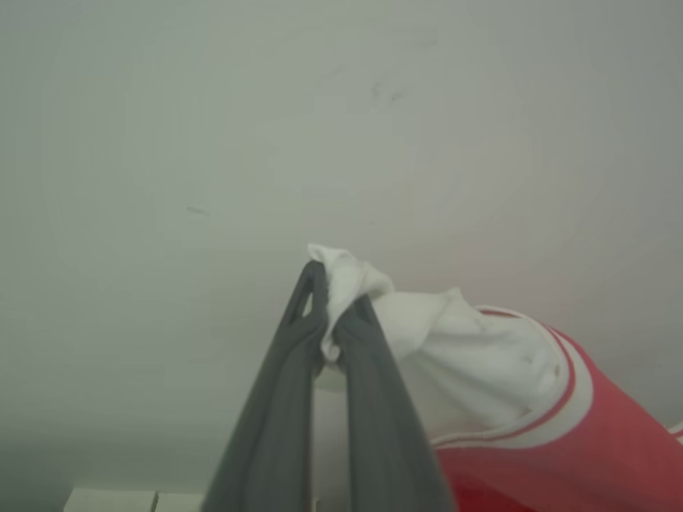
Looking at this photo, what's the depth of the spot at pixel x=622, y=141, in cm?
22.4 centimeters

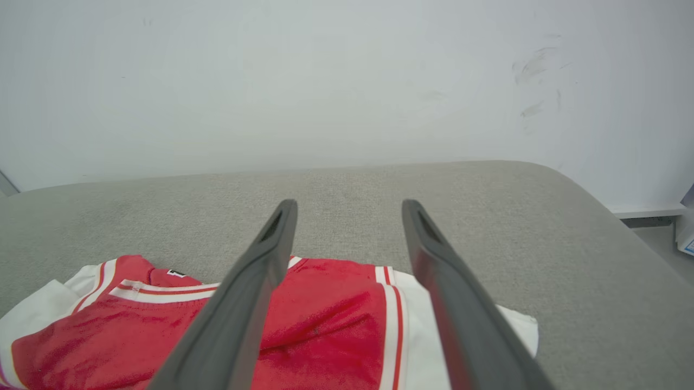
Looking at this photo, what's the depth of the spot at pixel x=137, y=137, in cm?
62.0 centimeters

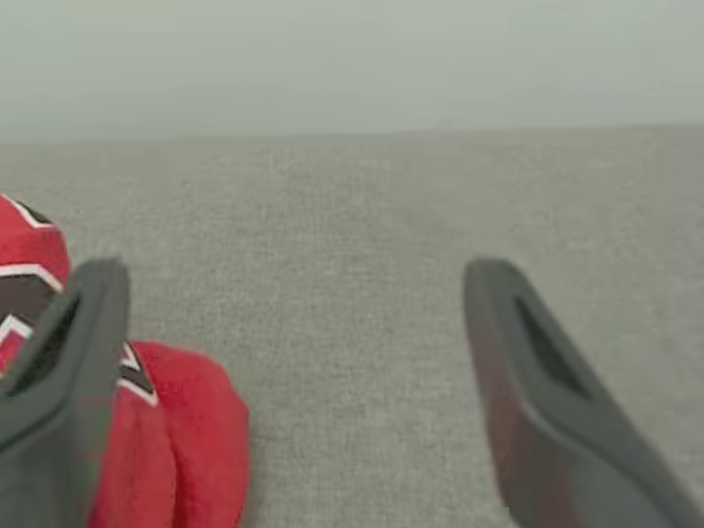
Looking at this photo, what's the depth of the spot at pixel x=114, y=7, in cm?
58.9 centimeters

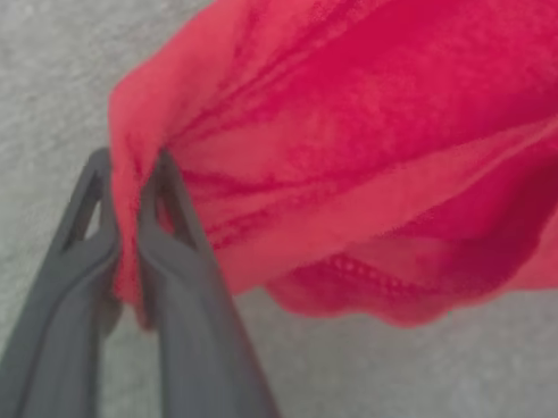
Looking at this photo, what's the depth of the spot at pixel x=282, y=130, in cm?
13.2 centimeters

